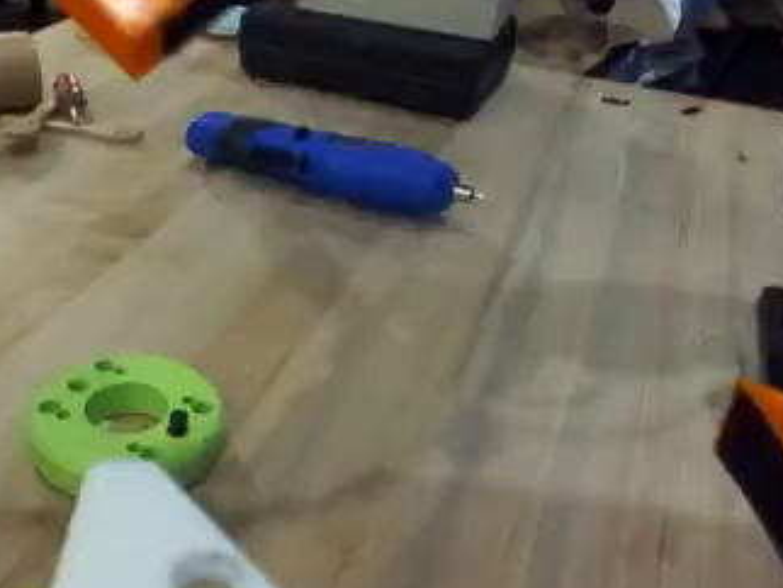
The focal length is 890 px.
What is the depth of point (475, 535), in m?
0.386
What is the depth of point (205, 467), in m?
0.400
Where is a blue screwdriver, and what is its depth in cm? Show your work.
Location: (324, 161)
Opposite edges: (322, 196), (338, 135)
Size in pixels = √((338 − 322)² + (196 − 135)²) = 63 px
Physical size ≈ 4.4 cm
Depth = focal length × physical size / size in pixels = 890 × 4.4 / 63 = 62.2 cm
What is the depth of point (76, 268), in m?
0.540
